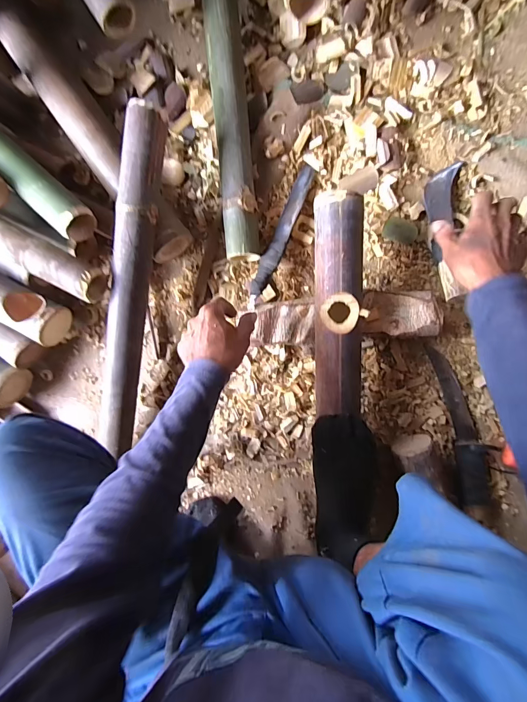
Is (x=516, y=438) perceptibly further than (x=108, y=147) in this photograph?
No

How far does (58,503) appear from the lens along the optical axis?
1.345ft

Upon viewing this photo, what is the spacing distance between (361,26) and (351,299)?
0.476 m

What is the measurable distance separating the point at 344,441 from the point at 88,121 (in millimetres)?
662

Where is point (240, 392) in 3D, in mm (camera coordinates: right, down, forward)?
(-41, 77, 634)

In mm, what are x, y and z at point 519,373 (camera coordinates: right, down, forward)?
(273, 24, 370)

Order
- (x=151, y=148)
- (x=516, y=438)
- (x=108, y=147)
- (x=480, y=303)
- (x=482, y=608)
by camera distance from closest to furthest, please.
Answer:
(x=482, y=608)
(x=516, y=438)
(x=480, y=303)
(x=151, y=148)
(x=108, y=147)

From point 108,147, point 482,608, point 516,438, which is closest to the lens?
point 482,608

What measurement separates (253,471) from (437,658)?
1.582 feet

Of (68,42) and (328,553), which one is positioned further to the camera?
(68,42)

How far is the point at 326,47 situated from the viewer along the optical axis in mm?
594

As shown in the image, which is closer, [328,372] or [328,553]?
[328,553]

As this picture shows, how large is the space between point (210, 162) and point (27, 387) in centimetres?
55.7

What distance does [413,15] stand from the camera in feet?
1.884

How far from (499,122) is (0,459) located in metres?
0.871

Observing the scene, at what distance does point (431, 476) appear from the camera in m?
0.536

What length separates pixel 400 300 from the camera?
0.552 metres

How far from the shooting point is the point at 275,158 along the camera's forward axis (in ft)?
1.949

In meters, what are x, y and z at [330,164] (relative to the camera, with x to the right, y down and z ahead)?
(0.114, -0.320, 0.593)

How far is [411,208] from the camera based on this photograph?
1.925 feet

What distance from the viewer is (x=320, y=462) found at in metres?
0.507

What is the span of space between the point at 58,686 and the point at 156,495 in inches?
5.86

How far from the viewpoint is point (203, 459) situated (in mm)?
639
